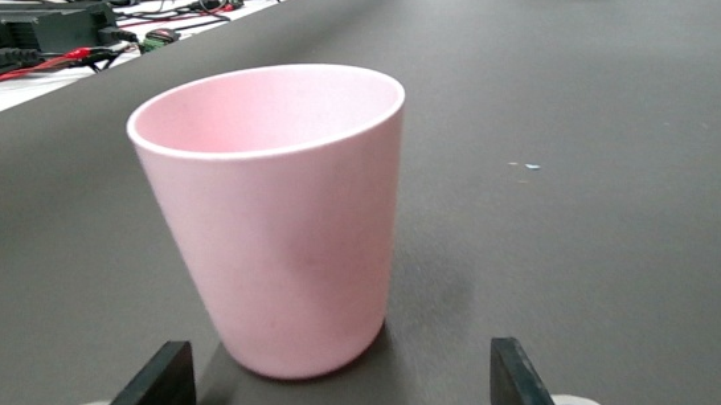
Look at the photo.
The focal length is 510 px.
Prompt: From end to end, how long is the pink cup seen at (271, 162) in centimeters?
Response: Best guess, 9.9 cm.

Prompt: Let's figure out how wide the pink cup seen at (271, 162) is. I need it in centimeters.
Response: About 6.1 cm, judging by the image.

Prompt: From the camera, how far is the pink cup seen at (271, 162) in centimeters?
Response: Maybe 11.1 cm.

